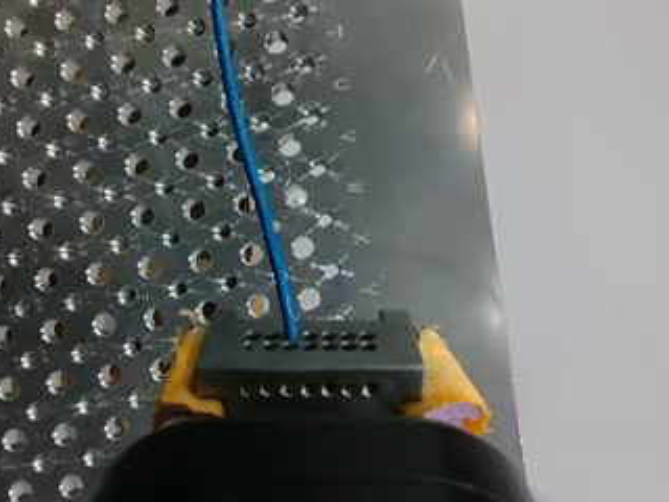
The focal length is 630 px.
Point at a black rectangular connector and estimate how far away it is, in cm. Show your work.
Position in the image: (348, 371)
Edge pixels: (197, 365), (420, 362)
Apparent span = √((420 − 197)² + (365 − 362)²) = 223 px
True span ≈ 4.1 cm
Depth = focal length × true span ÷ apparent span = 630 × 4.1 ÷ 223 = 11.6 cm
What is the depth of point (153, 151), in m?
0.246
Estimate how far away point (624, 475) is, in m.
0.241
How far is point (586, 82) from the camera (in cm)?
24.5
